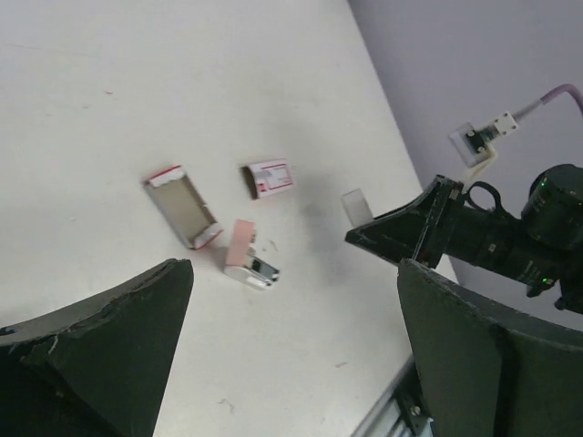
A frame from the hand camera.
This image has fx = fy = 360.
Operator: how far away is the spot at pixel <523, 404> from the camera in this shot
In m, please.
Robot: Close to 0.066 m.
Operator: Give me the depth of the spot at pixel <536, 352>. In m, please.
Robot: Depth: 0.063 m.
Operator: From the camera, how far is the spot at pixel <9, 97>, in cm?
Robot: Around 25.3 cm.
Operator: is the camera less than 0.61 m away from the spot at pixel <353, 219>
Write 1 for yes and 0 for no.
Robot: 1
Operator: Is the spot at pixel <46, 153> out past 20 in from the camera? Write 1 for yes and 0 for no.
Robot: 0
